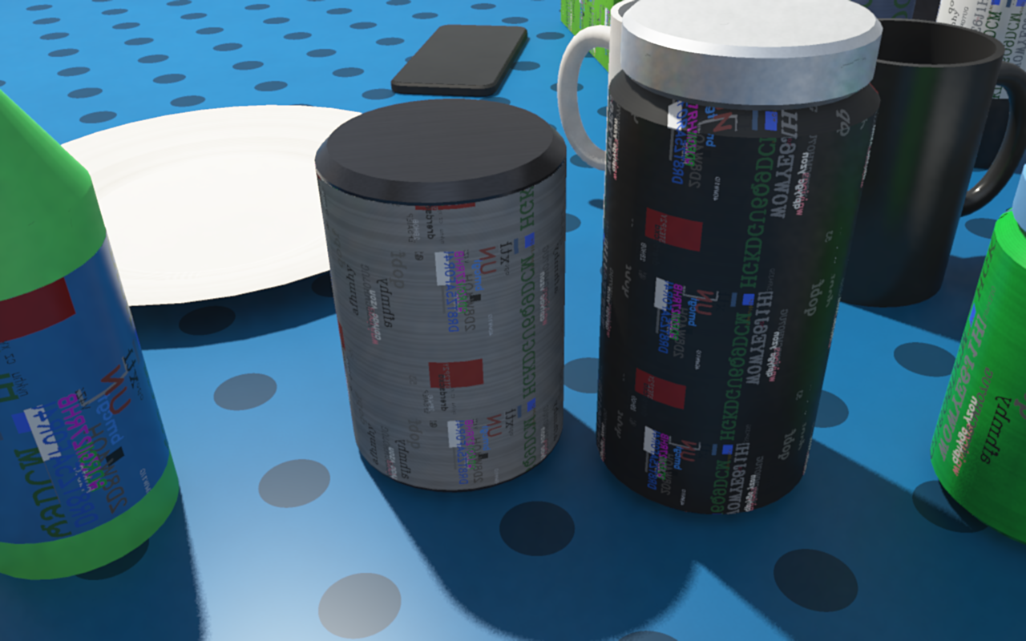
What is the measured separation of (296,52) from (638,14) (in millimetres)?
550

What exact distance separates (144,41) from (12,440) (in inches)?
24.01

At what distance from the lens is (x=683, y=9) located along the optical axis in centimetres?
23.8

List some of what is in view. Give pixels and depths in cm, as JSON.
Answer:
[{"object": "phone", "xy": [462, 61], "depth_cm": 67.1}, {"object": "can", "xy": [449, 287], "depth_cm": 25.3}]

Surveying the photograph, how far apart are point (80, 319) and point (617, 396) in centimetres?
15.3

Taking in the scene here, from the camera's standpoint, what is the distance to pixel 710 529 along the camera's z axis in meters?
0.283

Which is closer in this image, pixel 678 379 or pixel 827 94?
pixel 827 94

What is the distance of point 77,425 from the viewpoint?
0.251 meters

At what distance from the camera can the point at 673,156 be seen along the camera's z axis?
225 millimetres

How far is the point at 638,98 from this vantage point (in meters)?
0.231

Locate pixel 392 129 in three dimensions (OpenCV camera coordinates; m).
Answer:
(-0.036, -0.057, 0.273)

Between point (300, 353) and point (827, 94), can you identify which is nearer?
point (827, 94)

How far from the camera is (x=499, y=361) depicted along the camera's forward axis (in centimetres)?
27.1

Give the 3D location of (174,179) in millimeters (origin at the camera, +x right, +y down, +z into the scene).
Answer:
(-189, -79, 510)

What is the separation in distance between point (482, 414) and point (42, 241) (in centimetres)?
12.8

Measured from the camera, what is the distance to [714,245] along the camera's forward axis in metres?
0.232

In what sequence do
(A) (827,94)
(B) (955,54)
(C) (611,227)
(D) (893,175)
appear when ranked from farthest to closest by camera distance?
(B) (955,54), (D) (893,175), (C) (611,227), (A) (827,94)

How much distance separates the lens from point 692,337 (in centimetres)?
24.8
